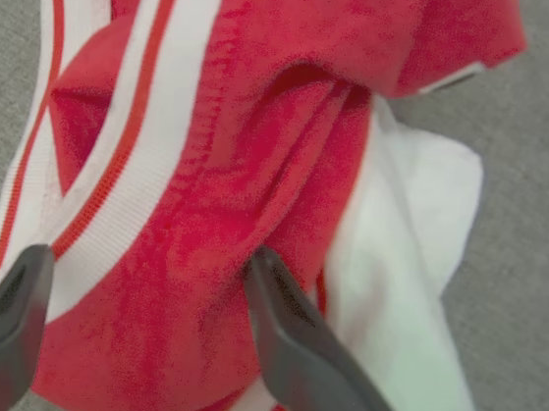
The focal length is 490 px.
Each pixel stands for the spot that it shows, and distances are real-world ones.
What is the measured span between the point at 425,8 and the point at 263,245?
2.16 inches

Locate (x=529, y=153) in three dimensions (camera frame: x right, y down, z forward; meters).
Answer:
(0.078, -0.016, 0.176)

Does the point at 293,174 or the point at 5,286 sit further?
the point at 293,174

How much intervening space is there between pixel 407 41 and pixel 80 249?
78 millimetres

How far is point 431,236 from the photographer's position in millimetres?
136

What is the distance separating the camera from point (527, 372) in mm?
154

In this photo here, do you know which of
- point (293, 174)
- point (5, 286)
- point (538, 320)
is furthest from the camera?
point (538, 320)

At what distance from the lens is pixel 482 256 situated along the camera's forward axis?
0.16 meters

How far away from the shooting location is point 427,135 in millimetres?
150

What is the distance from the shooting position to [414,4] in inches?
3.93

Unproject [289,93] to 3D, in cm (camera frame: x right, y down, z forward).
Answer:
(0.2, -2.2, 10.0)

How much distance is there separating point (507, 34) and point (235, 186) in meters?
0.06

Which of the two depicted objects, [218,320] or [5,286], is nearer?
[5,286]

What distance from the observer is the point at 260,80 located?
0.09 m

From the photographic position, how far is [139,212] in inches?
3.85

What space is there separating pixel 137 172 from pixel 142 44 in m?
0.03

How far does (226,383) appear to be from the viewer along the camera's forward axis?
10.6 cm

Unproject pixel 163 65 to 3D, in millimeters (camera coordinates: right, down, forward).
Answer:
(-21, -27, 91)

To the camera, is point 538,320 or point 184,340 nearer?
point 184,340

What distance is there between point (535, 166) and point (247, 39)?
0.12 metres

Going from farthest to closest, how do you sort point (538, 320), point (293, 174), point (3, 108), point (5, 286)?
point (538, 320), point (3, 108), point (293, 174), point (5, 286)

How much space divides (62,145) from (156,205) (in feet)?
0.10

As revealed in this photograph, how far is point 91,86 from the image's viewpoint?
4.06 inches
